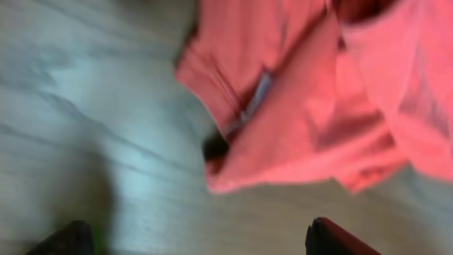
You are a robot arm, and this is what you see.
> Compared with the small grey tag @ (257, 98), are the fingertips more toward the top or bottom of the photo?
The fingertips are nearer the bottom of the photo than the small grey tag @ (257, 98).
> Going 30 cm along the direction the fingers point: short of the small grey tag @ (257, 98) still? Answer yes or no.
no
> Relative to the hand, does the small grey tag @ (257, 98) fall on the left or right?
Pretty sure it's right.
